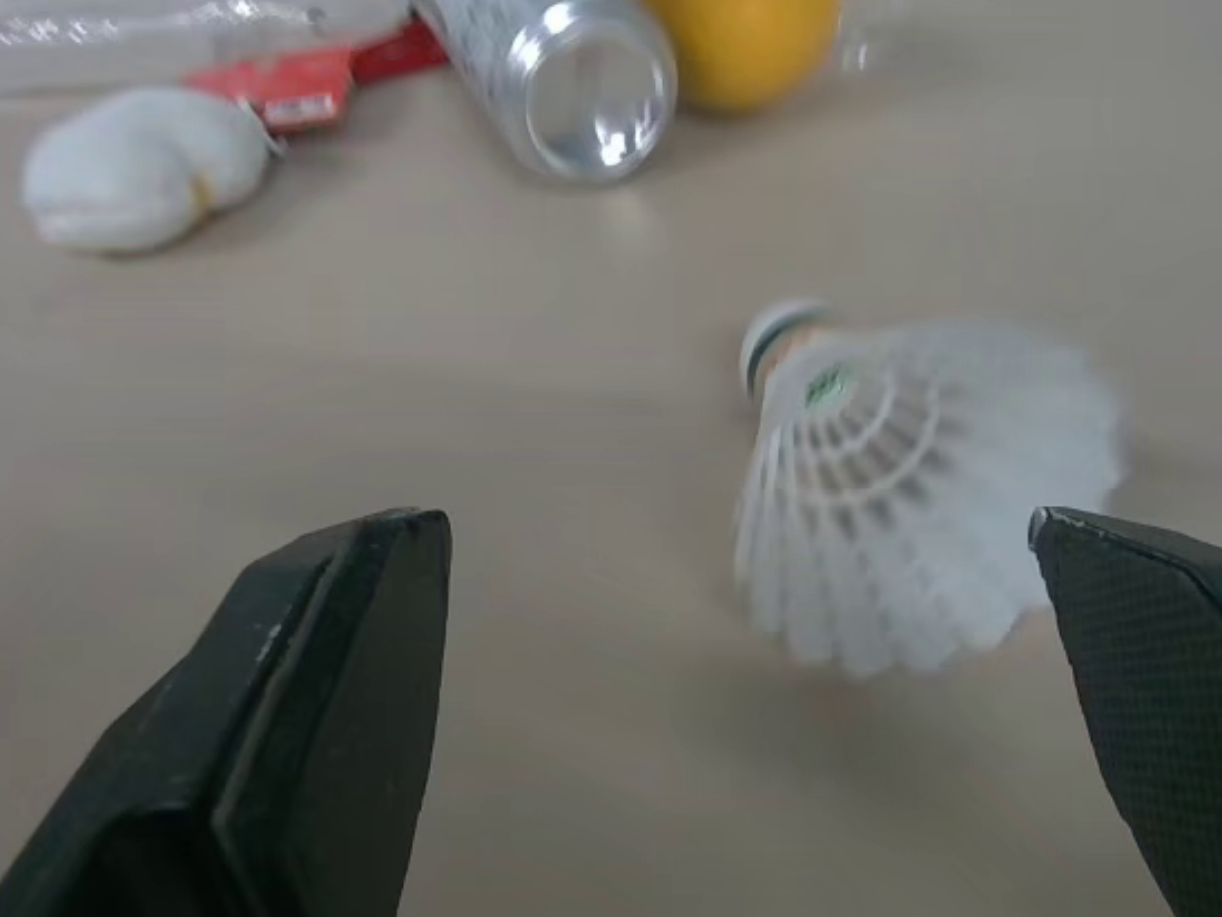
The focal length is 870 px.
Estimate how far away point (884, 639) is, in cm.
15.1
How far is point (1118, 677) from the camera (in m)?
0.08
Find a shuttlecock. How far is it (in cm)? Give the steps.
Position in the image: (922, 491)
Endpoints: (746, 486), (1110, 495)
Apparent size = sqrt((1110 - 746)**2 + (495 - 486)**2) = 364 px
True size ~ 6.9 cm
Distance from the camera = focal length * true size / apparent size = 870 * 6.9 / 364 = 16.5 cm
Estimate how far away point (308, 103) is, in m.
0.31
